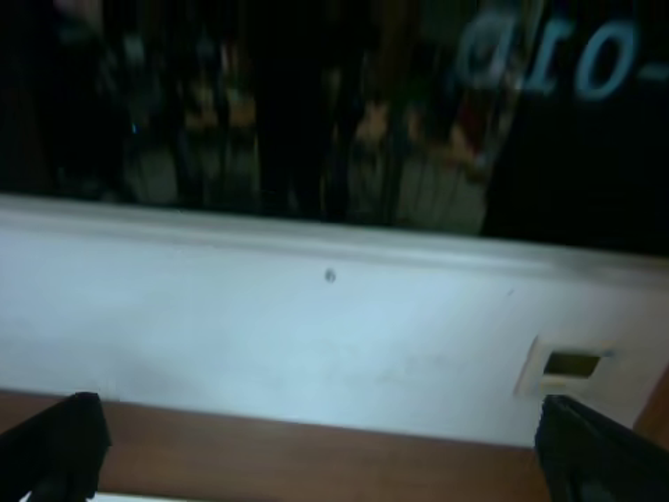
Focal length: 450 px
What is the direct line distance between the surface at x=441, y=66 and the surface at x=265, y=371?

roughly 562 mm

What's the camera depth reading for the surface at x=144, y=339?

773 mm or so.

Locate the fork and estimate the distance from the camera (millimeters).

The camera can't see the fork from here.

